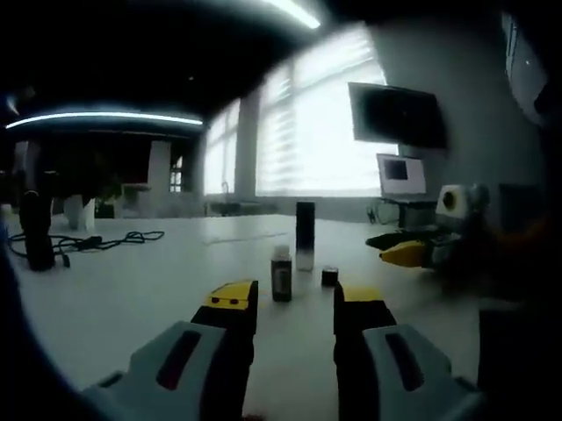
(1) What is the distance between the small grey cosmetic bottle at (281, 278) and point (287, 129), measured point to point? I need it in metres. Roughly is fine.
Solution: A straight line from the small grey cosmetic bottle at (281, 278) to point (287, 129) would be 2.0 m long.
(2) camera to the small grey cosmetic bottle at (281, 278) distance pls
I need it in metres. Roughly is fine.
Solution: Relative to the camera, the small grey cosmetic bottle at (281, 278) sits at a depth of 0.2 m.
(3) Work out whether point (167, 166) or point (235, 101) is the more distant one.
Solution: Measured from the camera, the farther of point (167, 166) and point (235, 101) is point (167, 166).
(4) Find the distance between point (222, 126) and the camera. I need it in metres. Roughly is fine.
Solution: From the lens, point (222, 126) is about 3.3 m away.
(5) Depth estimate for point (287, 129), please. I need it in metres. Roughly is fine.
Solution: Measured from the camera, point (287, 129) is 2.0 m away.
